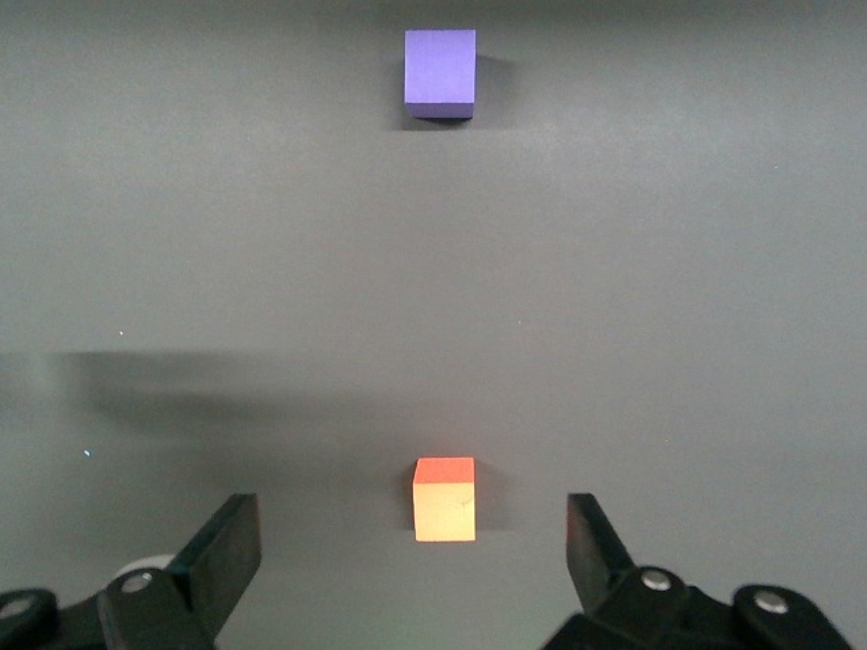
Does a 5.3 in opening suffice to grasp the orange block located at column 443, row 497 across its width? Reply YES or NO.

YES

